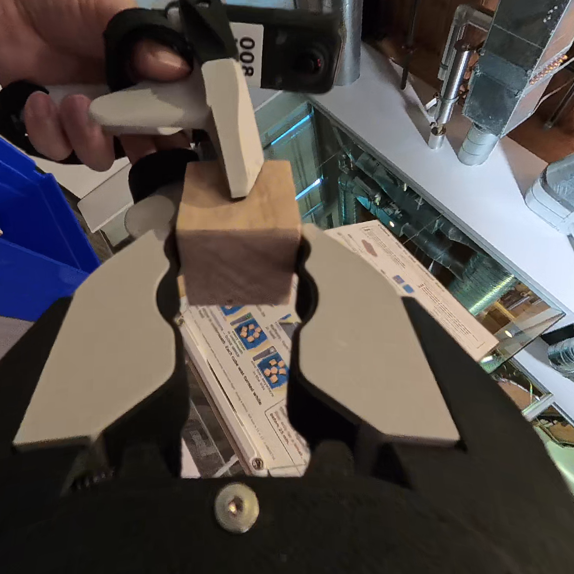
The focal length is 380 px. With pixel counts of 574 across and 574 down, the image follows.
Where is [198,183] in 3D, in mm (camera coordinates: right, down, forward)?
(-32, -37, 123)

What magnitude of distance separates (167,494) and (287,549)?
0.056 feet

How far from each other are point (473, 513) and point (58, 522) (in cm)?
5.7

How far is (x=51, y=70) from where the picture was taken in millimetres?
163

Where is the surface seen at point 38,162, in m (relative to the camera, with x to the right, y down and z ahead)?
(-2.122, -1.057, 2.802)

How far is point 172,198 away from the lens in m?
0.179

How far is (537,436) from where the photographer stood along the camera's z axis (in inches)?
2.84

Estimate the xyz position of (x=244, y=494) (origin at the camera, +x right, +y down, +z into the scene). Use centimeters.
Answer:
(-0.7, 2.8, 5.6)

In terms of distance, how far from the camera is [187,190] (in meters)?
0.120

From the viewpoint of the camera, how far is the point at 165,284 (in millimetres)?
97

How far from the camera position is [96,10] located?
0.144 metres

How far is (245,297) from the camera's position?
0.426ft

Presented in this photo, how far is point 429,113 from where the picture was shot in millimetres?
3066

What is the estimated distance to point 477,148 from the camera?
9.182ft
